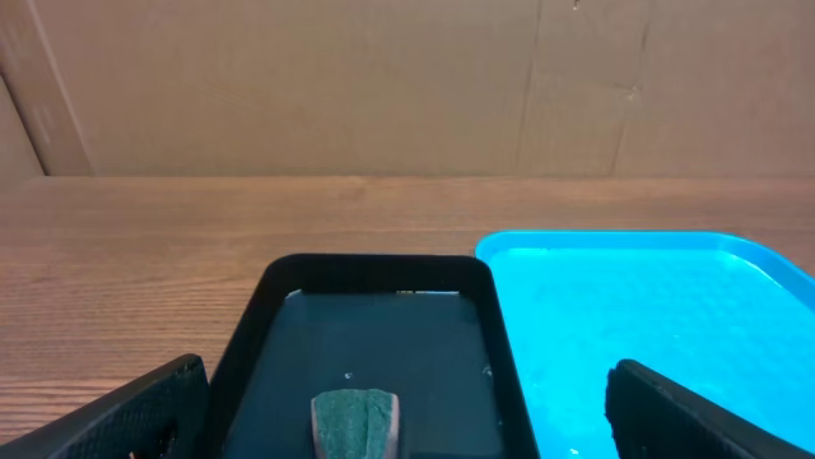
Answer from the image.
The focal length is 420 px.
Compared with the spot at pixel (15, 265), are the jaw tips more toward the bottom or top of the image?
bottom
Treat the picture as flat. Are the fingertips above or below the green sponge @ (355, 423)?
above
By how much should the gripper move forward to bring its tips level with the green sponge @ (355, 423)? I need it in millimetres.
approximately 91 mm
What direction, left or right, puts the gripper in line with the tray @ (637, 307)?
right
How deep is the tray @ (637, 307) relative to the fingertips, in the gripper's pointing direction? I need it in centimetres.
approximately 22.1 cm
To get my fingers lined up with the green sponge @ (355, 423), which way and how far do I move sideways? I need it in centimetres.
left 3.0 cm
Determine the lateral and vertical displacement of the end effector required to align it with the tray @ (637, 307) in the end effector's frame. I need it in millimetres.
right 199 mm, down 145 mm
